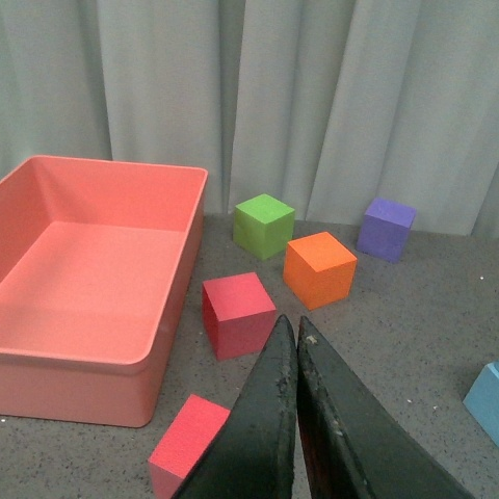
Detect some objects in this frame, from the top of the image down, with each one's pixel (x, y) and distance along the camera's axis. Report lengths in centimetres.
- green cube: [263, 227], 53.9 cm
- purple cube: [385, 230], 56.8 cm
- orange cube: [318, 268], 46.5 cm
- pink cube: [239, 315], 39.8 cm
- pink cube: [199, 421], 30.6 cm

